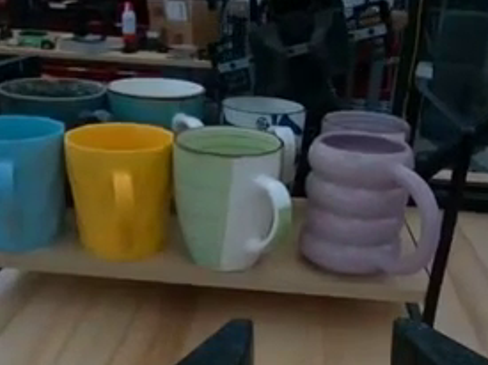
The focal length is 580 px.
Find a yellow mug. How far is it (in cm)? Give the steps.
Pixel: (118, 153)
Edge pixels: (73, 191), (169, 191)
Size in the image = 169 - 73 = 96 px
Real size ≈ 7.5 cm
Depth = focal length · real size / size in the image = 580 · 7.5 / 96 = 45.3 cm
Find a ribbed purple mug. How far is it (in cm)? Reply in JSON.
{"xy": [361, 183], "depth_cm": 44.5}
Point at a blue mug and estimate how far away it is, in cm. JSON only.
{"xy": [6, 146], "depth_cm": 43.5}
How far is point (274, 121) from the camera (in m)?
0.55
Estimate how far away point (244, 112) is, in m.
0.55
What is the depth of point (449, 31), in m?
3.27
